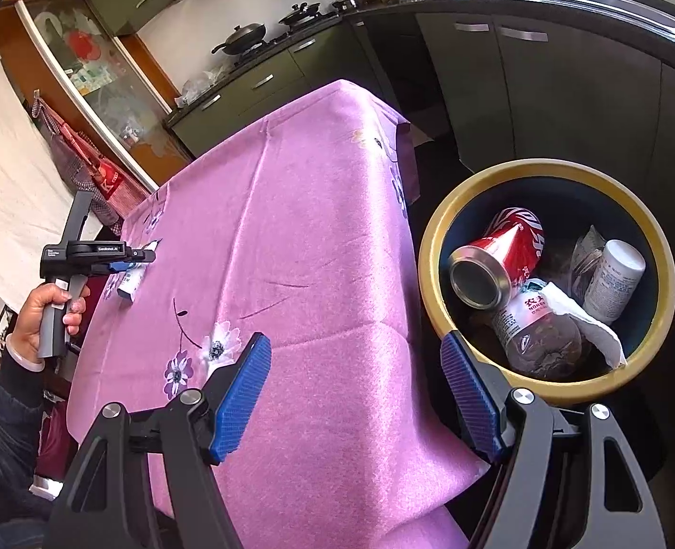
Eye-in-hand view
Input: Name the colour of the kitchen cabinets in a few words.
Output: dark olive green
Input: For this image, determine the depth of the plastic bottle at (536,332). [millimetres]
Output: 181 millimeters.
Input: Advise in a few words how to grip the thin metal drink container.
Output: gently, to avoid denting it
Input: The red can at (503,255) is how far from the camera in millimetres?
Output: 207 millimeters.
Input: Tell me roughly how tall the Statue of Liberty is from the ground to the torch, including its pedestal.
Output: It is about 93 metres tall.
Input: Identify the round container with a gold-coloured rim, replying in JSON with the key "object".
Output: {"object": "trash bin"}
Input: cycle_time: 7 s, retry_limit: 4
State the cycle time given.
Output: The cycle time is 7 seconds.
